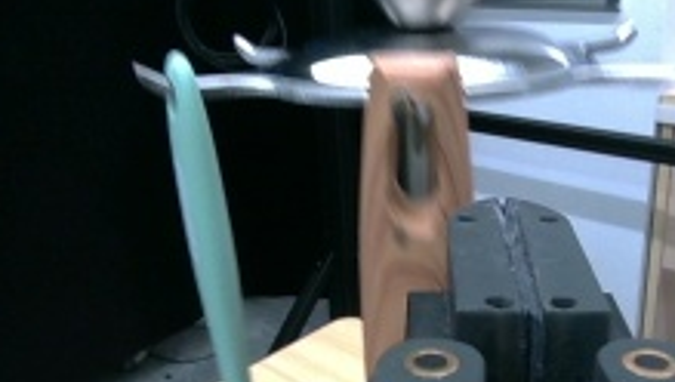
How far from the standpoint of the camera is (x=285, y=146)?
184.4 cm

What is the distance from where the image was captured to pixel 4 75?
1.40m

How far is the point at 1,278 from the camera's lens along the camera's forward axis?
1493 mm

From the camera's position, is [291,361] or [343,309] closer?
[291,361]

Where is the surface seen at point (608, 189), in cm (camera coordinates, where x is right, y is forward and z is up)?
(64.8, 152.2, 0.4)

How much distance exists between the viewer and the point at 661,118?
1.37 metres

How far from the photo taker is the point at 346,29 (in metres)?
1.61

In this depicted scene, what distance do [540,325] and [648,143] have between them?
116.5cm

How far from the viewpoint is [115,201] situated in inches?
63.79

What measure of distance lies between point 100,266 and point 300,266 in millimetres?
556

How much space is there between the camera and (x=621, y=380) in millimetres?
63

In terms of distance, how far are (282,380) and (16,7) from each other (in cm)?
100.0

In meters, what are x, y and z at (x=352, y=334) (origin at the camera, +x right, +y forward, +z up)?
(0.021, 0.806, -0.172)

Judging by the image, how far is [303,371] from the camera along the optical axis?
74.5 centimetres

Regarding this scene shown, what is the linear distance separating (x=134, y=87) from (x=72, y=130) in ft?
0.53

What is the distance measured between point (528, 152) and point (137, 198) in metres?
0.96

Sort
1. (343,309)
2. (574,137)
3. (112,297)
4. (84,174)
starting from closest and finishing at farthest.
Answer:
(574,137) < (84,174) < (112,297) < (343,309)

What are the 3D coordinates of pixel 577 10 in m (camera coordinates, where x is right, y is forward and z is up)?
(0.544, 1.459, 0.408)

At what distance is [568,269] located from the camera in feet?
0.28

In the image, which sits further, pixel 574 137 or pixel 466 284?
pixel 574 137

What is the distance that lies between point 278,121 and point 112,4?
494 millimetres

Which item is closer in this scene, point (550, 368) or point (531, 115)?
point (550, 368)

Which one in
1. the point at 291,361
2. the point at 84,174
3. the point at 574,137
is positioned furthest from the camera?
the point at 84,174
